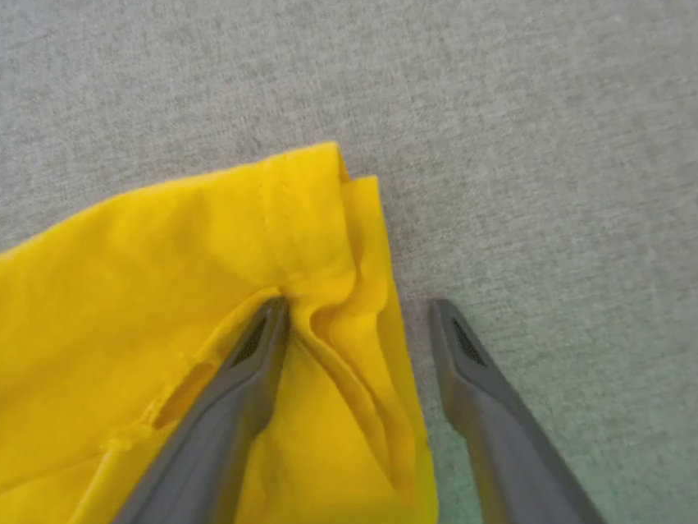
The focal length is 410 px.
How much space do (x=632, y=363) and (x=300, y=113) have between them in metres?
0.100

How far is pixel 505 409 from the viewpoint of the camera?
0.070m

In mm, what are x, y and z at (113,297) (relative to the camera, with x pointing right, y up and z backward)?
(-54, -8, -93)

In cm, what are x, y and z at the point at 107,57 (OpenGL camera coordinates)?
(-7.1, 6.0, -11.7)

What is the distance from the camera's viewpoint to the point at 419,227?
98 millimetres

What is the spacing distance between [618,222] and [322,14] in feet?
0.307

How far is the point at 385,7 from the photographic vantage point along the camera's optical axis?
0.354 ft

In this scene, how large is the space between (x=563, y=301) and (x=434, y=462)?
4.8 cm

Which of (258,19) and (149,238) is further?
(258,19)

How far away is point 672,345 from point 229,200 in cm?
10.5

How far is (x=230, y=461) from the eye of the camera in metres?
0.067

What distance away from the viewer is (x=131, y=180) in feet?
0.356

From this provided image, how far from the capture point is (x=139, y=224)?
90mm

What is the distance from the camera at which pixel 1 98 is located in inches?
4.69

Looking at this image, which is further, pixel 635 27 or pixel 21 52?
pixel 21 52

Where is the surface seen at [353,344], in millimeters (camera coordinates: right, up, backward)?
(1, -18, -89)

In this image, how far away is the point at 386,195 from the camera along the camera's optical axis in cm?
9.9

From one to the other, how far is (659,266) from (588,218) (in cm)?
1.9

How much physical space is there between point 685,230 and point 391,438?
83mm

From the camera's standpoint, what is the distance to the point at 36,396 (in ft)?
0.315
